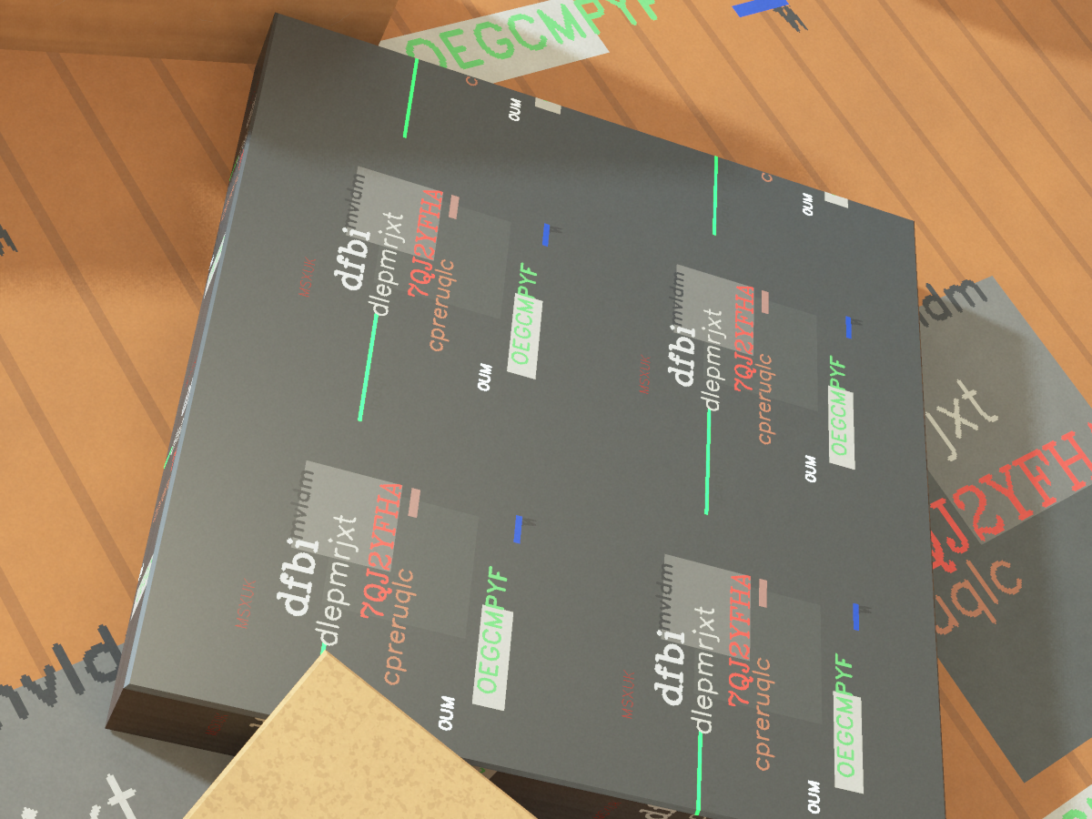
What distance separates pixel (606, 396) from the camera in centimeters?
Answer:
40.2 cm.
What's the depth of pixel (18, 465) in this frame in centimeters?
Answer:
36.5 cm.
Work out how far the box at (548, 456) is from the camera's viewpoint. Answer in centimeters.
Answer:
38.8 cm.
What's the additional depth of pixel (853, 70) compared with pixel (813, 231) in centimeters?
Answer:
7.2 cm.
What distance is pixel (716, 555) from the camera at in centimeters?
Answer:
39.0 cm.
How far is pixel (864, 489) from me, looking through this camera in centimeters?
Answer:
41.6 cm.
